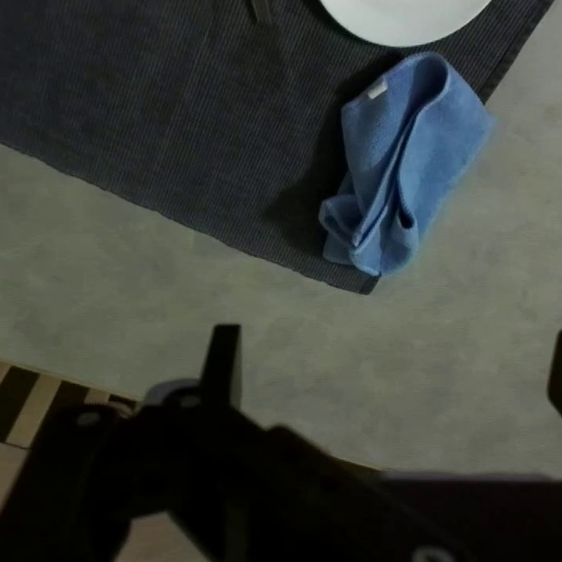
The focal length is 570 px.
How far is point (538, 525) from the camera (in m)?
0.09
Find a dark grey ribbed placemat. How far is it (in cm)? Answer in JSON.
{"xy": [168, 98], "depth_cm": 44.4}
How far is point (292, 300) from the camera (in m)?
0.54
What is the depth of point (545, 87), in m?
0.43
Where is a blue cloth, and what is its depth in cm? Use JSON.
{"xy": [417, 122], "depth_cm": 40.3}
